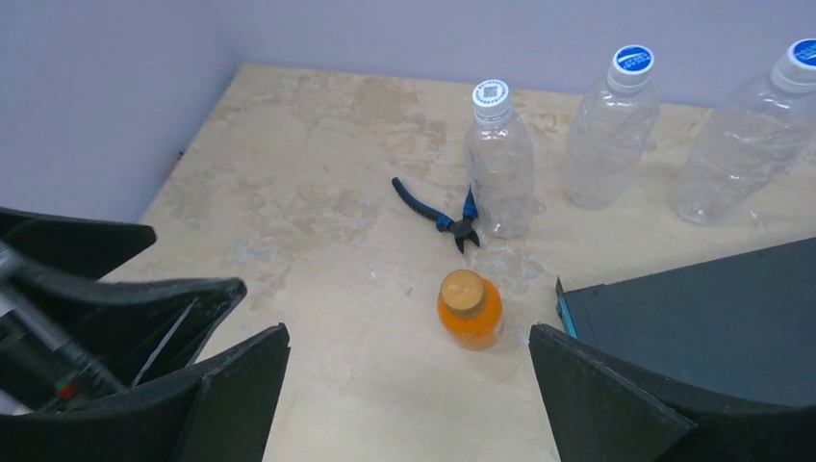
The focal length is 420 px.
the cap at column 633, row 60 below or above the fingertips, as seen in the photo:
Above
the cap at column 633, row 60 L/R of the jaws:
Right
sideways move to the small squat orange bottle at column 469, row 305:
Right: 5.0 centimetres
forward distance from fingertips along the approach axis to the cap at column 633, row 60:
24.2 centimetres
